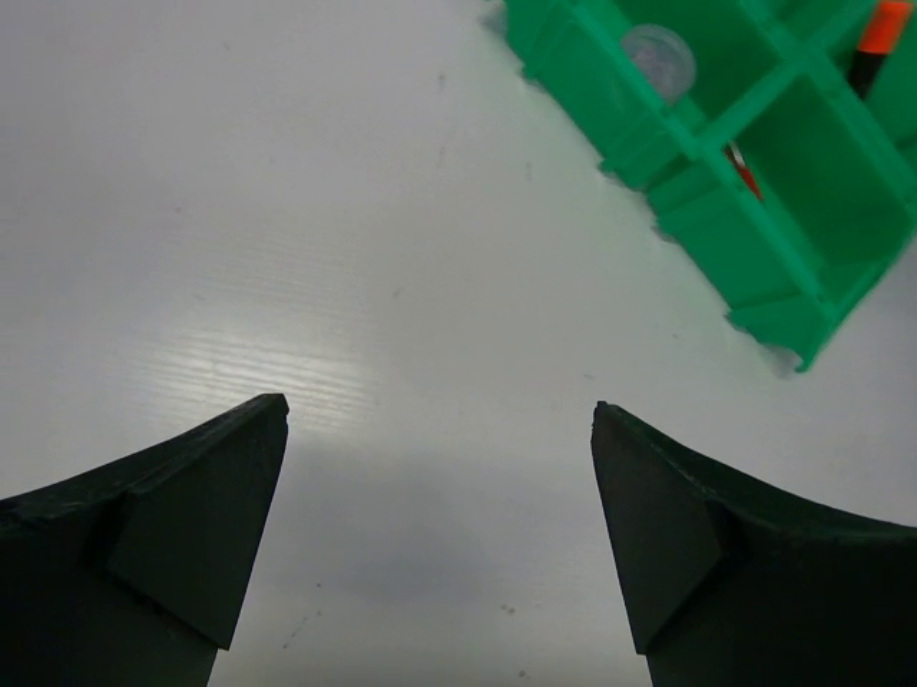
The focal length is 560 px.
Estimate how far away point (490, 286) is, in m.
0.380
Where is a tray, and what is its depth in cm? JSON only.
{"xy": [702, 143], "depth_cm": 33.9}
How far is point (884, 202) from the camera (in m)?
0.387
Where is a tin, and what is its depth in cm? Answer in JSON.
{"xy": [658, 59], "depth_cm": 37.5}
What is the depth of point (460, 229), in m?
0.381
